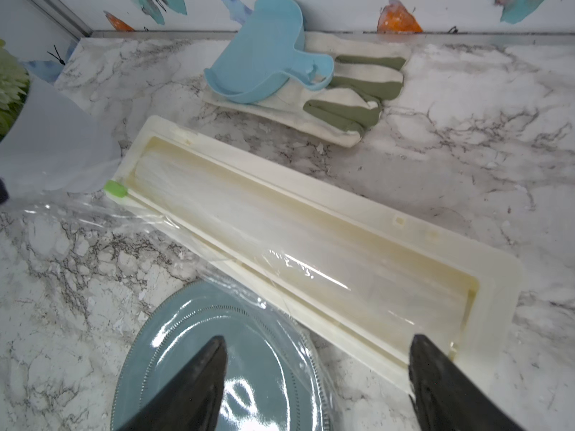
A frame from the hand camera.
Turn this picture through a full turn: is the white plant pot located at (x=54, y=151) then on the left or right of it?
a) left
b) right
a) left
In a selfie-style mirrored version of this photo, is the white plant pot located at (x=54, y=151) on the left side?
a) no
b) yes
a) no
